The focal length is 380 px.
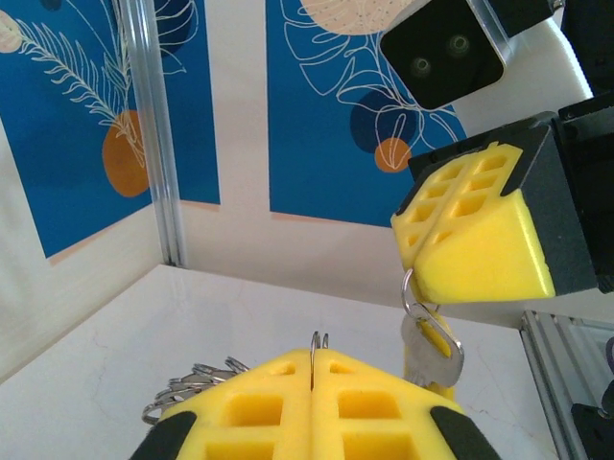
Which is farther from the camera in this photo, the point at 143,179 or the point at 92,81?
the point at 143,179

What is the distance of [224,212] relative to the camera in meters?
0.789

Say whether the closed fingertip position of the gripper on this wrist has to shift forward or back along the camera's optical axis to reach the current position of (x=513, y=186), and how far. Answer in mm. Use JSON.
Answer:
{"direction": "forward", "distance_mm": 19}

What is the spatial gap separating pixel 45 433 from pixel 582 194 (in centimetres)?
57.5

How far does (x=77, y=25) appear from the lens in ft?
1.867

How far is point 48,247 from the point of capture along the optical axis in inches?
22.44

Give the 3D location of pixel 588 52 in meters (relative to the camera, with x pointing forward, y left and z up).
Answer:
(0.181, -0.136, 0.086)

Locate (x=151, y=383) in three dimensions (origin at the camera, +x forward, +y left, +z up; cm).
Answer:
(51.5, 21.5, -21.3)

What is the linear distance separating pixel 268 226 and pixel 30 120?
42.2 cm

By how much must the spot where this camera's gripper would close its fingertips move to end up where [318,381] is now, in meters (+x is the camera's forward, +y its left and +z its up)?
(-0.020, 0.000, 0.005)

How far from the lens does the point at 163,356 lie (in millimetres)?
565

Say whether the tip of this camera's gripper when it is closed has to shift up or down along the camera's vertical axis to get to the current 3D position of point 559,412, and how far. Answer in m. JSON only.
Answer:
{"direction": "down", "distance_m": 0.201}

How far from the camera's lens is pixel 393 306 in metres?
0.753

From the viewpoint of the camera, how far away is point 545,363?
552 mm

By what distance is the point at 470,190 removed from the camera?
13.1 cm

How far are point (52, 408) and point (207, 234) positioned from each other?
0.425 metres

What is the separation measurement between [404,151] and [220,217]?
0.397 metres

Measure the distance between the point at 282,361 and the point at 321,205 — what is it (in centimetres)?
64.0

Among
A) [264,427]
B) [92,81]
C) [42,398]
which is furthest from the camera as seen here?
[92,81]

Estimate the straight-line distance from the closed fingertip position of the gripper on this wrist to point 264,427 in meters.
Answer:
0.035

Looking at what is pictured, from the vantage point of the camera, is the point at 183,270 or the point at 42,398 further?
the point at 183,270

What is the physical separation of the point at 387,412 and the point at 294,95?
64.2cm

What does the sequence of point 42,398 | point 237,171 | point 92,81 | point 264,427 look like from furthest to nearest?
point 237,171 → point 92,81 → point 42,398 → point 264,427

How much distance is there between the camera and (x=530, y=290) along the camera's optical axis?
0.109 metres

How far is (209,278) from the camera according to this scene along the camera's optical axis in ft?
2.496

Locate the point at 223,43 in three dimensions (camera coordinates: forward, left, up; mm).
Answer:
(654, 148, 324)

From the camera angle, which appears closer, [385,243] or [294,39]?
[294,39]
